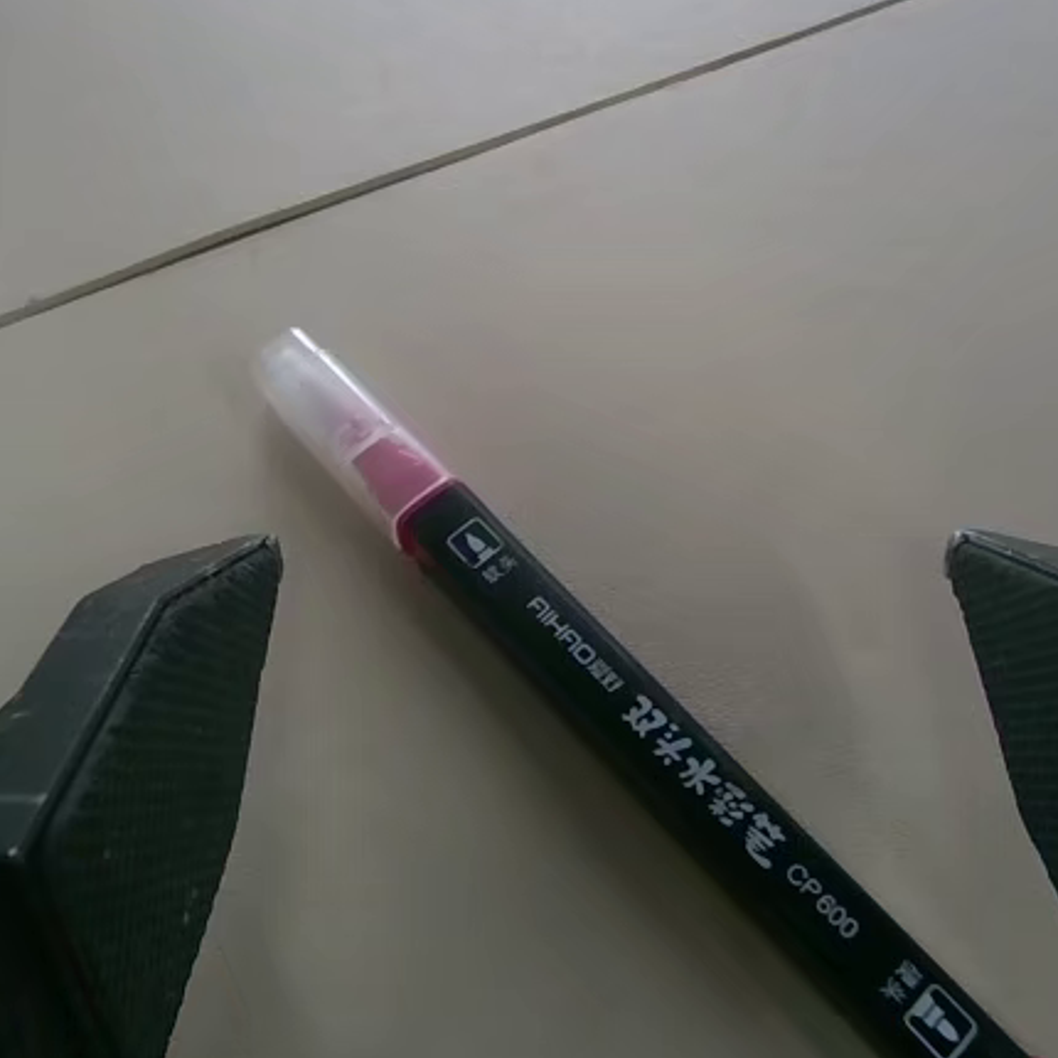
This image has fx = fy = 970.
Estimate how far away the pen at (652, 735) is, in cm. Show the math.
Actual size ≈ 1.0 cm
Endpoints: (616, 772), (682, 706)
Size in the image = √((682 − 616)² + (772 − 706)²) = 93 px
Depth = focal length × actual size / size in the image = 970 × 1.0 / 93 = 10.4 cm
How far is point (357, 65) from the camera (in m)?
0.176
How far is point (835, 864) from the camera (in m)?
0.102
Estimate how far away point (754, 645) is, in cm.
11.8
